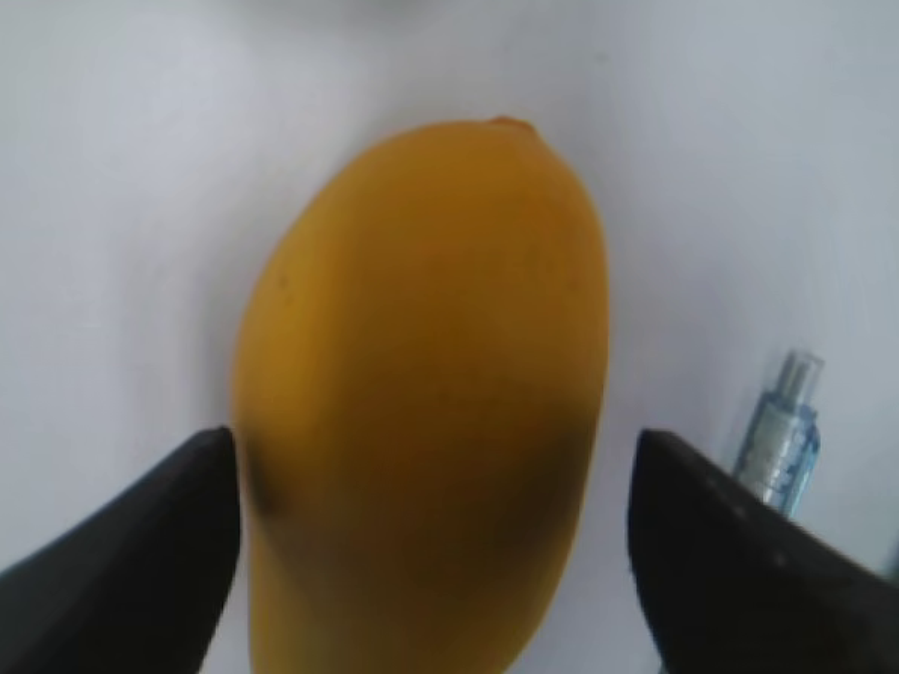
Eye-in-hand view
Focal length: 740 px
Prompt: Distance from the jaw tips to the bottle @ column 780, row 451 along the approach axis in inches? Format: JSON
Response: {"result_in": 1.7}

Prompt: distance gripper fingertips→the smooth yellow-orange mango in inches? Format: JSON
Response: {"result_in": 1.2}

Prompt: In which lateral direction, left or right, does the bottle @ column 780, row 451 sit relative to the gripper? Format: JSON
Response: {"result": "right"}

